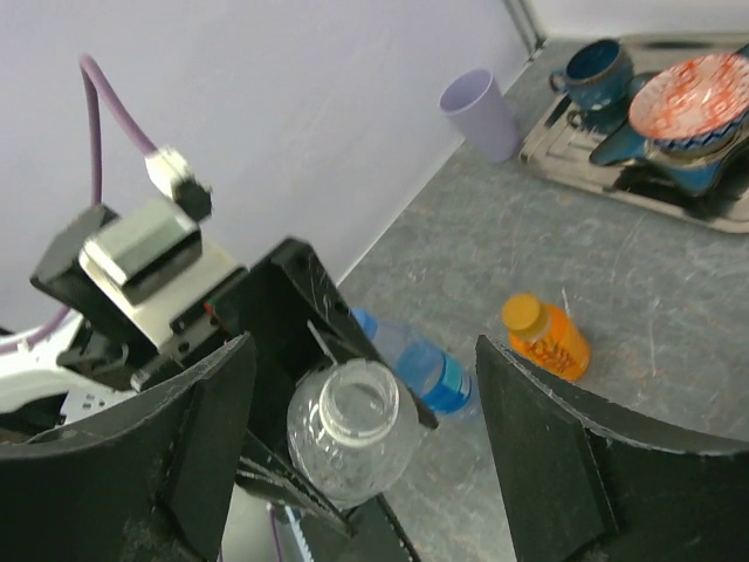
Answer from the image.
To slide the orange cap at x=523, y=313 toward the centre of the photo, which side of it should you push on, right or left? right
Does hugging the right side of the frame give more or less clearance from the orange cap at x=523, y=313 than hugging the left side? less
